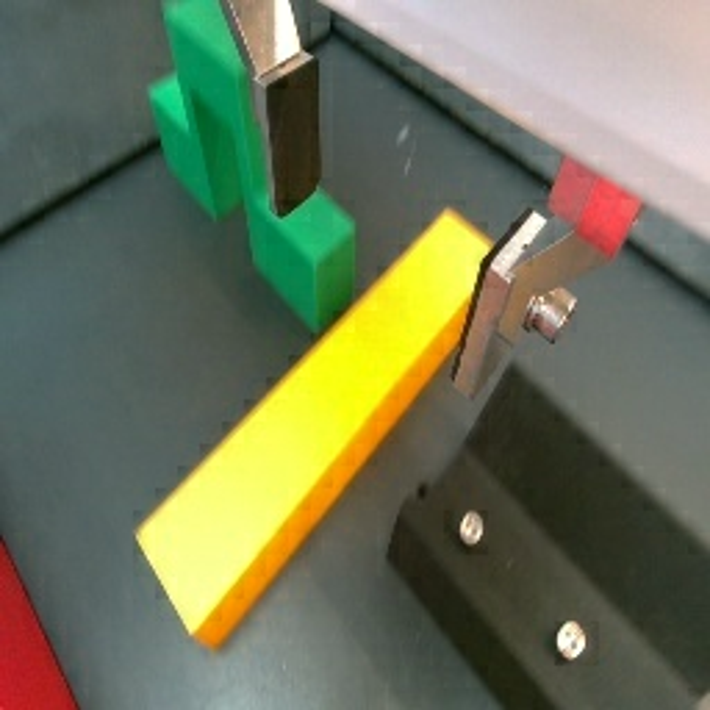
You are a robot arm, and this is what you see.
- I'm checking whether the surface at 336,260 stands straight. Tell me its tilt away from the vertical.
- about 2°
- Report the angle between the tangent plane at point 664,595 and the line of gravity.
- about 40°
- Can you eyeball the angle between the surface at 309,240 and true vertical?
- about 89°
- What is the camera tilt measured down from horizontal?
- about 55°
